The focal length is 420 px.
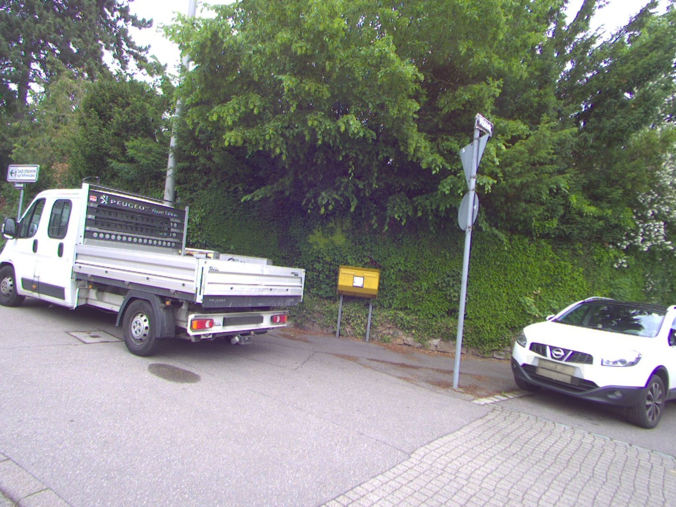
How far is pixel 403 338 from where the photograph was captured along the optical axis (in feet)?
29.9

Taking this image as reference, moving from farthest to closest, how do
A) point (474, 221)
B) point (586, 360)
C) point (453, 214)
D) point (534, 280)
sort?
point (534, 280) > point (453, 214) > point (474, 221) > point (586, 360)

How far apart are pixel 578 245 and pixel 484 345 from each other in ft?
9.91

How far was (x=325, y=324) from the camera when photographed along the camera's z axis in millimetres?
9135

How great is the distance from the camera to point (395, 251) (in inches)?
354

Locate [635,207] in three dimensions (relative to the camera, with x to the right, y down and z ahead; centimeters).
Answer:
(704, -104, 1031)

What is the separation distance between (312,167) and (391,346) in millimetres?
3933

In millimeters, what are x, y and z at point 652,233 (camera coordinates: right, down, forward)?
(7169, -441, 9924)

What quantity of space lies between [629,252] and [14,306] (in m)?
13.3

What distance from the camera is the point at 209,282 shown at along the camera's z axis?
4.80 m

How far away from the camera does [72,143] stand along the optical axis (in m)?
11.7

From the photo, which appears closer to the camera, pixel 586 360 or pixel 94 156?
pixel 586 360

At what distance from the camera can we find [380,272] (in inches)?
343

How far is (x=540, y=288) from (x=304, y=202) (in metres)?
5.36

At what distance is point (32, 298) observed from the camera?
6974 mm

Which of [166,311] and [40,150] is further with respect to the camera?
[40,150]

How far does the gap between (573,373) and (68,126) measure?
14.1 m

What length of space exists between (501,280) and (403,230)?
233 cm

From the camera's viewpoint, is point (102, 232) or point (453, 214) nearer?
point (102, 232)

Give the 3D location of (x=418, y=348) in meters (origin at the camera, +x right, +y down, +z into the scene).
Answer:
(1.75, 1.98, 9.08)

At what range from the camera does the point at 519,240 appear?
9121 millimetres

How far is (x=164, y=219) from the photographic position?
821 centimetres

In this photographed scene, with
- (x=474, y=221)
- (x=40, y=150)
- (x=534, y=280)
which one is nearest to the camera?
(x=474, y=221)
